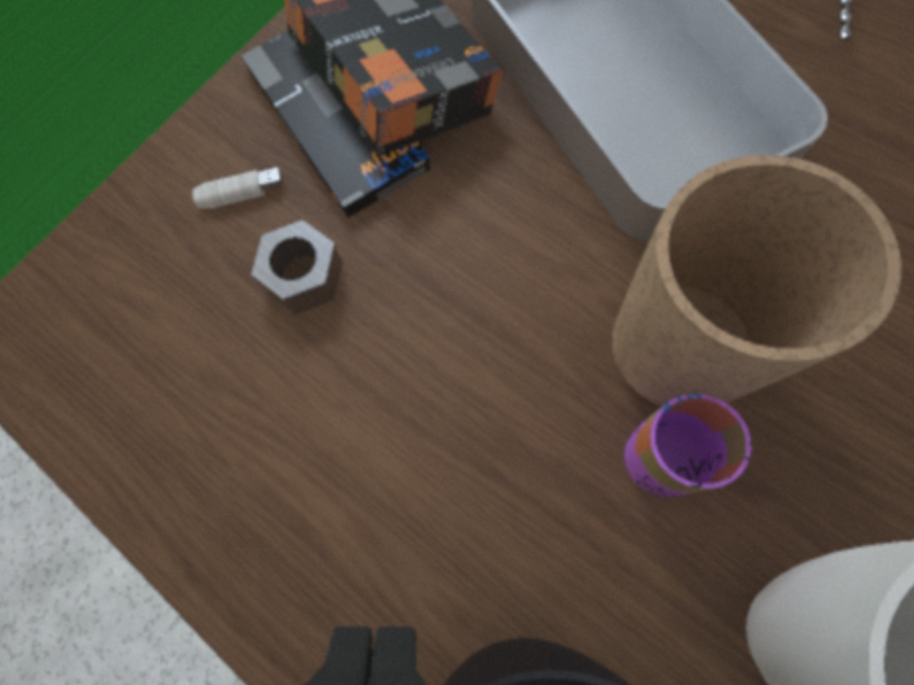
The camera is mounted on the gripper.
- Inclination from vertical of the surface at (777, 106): 0 degrees
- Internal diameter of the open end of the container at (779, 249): 0.07 m
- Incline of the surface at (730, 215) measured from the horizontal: 87 degrees
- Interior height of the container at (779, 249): 0.09 m
